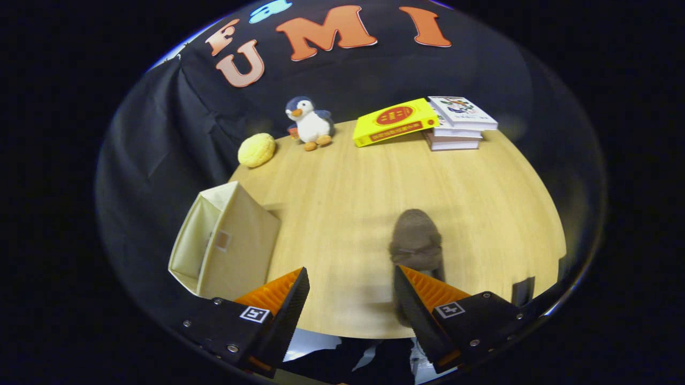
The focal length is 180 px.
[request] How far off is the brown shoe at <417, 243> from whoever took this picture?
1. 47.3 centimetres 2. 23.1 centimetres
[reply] 2
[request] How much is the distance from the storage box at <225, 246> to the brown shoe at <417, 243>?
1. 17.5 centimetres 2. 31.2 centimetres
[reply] 2
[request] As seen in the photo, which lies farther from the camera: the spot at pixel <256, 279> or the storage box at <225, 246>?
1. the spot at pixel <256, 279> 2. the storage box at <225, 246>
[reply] 1
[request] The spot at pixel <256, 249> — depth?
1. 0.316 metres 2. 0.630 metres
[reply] 1
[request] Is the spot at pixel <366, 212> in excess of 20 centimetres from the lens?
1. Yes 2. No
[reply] 1
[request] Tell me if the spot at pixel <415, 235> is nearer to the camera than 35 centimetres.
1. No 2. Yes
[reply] 2
